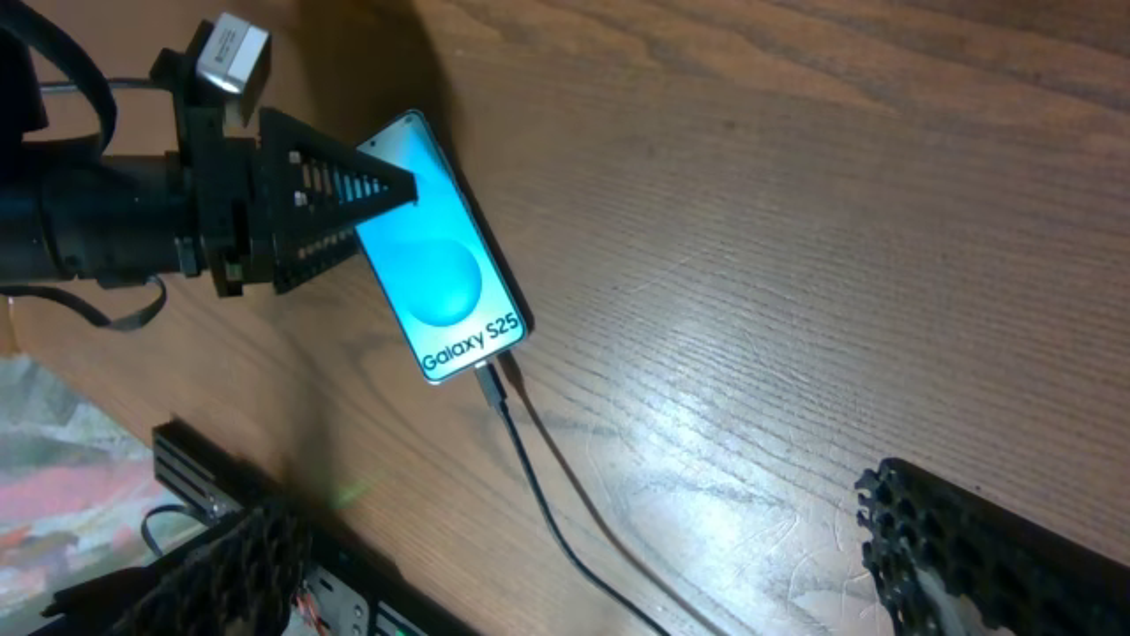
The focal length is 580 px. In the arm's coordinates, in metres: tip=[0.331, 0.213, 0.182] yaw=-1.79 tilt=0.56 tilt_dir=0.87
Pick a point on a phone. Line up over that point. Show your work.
Phone: pixel (426, 248)
Going straight down, the gripper lands at: (767, 326)
Gap right in the picture ≈ -0.184 m
Gap up in the picture ≈ 0.030 m
Picture right, in the arm's axes = (cos(yaw), sin(yaw)) = (cos(-1.79), sin(-1.79)) = (-0.217, -0.976)
Picture up, in the arm's axes = (-sin(yaw), cos(yaw)) = (0.976, -0.217)
Move = gap right × picture right + gap up × picture up = -0.184 × (-0.217, -0.976) + 0.030 × (0.976, -0.217) = (0.069, 0.173) m
Goal = tip + move = (0.331, 0.213) + (0.069, 0.173) = (0.400, 0.386) m
Length of the move = √(0.069² + 0.173²) = 0.186 m
Lined up to begin with (within 0.02 m)? 0.186 ≥ 0.02, so no
